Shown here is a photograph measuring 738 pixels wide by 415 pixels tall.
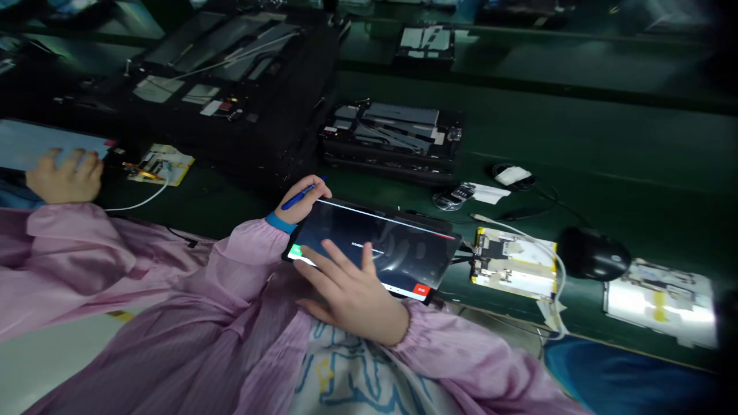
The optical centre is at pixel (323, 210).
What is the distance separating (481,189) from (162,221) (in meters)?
0.689

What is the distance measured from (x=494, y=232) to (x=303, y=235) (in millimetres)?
342

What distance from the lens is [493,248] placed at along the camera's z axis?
0.323 metres

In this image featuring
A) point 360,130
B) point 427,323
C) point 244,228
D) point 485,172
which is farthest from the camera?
point 485,172

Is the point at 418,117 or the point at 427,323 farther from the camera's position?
the point at 418,117

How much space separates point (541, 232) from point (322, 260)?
0.414m

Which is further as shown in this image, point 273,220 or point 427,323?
point 273,220

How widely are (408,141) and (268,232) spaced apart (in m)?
0.316

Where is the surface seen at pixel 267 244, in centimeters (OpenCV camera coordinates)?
(-8.5, 6.8, 28.0)

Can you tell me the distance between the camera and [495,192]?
341mm

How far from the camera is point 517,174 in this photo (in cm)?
35.4

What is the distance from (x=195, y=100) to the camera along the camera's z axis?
0.169 m

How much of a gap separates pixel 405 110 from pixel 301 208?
0.326m

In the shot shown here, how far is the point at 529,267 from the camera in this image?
31.6 centimetres

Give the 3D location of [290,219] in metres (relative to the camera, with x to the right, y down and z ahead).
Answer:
(-0.052, 0.019, 0.290)

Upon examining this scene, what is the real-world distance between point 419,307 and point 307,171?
1.044 ft

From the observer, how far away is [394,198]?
0.370 meters

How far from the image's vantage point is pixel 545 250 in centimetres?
32.0

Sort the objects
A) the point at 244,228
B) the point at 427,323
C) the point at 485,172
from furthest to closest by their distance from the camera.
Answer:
the point at 485,172 → the point at 244,228 → the point at 427,323

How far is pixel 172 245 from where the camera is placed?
0.549m

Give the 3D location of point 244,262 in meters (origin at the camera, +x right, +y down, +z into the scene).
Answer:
(-0.120, 0.104, 0.278)

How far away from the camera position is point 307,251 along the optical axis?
0.233m

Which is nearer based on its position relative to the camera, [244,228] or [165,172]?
[244,228]
